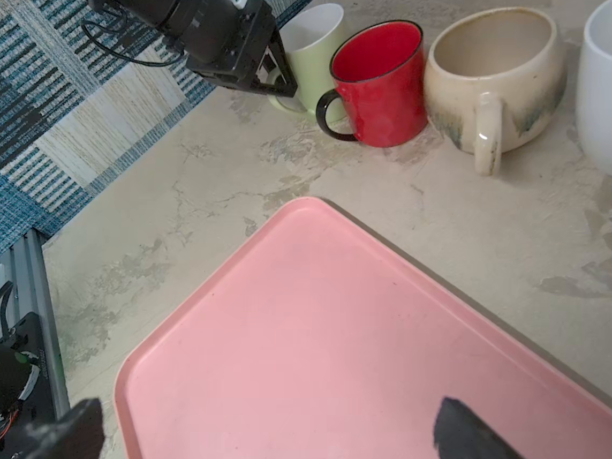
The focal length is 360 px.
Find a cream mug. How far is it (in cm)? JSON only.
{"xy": [509, 49], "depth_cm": 30.8}
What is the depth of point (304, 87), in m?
0.408
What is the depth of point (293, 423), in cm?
26.7
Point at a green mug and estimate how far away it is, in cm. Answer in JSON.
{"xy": [313, 46], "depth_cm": 37.3}
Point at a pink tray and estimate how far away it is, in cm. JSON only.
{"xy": [281, 390], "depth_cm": 28.5}
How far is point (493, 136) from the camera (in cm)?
25.0
